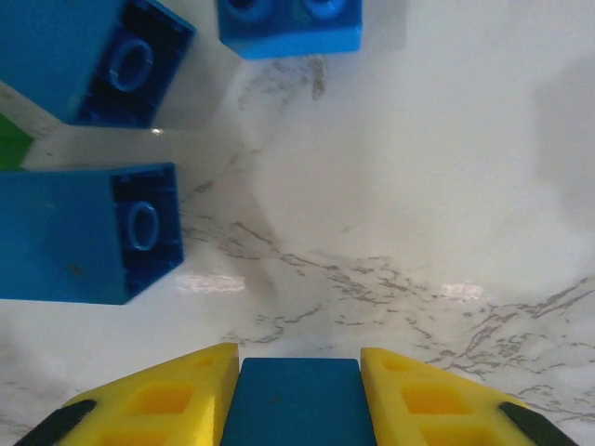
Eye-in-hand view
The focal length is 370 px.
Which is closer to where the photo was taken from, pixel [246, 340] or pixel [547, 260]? Pixel [547, 260].
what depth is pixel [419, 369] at Approx. 7.7 centimetres.
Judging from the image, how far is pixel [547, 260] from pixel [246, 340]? Approx. 9.1 centimetres.
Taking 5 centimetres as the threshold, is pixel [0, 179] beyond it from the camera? Yes.
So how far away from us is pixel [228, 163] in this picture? Approx. 10.6 centimetres.
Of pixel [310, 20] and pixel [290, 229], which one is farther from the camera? Pixel [290, 229].
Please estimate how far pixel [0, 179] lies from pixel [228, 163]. Approx. 5.4 centimetres.
